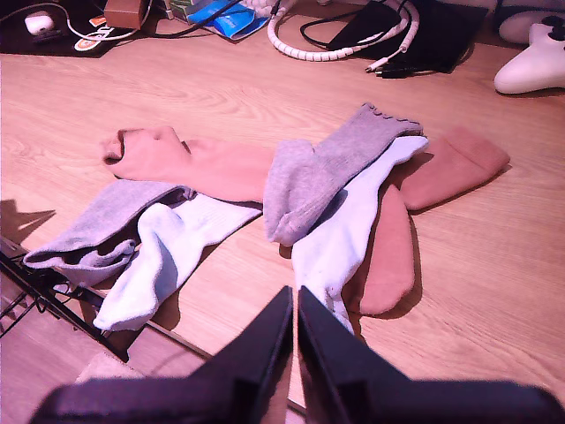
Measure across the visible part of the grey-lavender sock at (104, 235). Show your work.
True size: about 13.1 cm
Edges: (61, 272), (167, 183)
Size in pixels = sqrt((167 - 61)^2 + (272 - 183)^2) = 138 px
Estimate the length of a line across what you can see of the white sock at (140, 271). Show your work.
True size: about 15.0 cm
Edges: (100, 310), (215, 200)
Size in pixels = sqrt((215 - 100)^2 + (310 - 200)^2) = 159 px
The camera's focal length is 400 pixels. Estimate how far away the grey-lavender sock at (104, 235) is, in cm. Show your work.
Distance from the camera = focal length * true size / size in pixels = 400 * 13.1 / 138 = 38.0 cm
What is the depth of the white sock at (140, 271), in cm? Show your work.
Distance from the camera = focal length * true size / size in pixels = 400 * 15.0 / 159 = 37.7 cm
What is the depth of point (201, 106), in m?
0.536
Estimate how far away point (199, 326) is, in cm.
32.7
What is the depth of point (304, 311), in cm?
10.9
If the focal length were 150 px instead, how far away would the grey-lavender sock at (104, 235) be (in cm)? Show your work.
Distance from the camera = focal length * true size / size in pixels = 150 * 13.1 / 138 = 14.2 cm
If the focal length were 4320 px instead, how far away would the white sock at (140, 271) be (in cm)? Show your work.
Distance from the camera = focal length * true size / size in pixels = 4320 * 15.0 / 159 = 407.5 cm
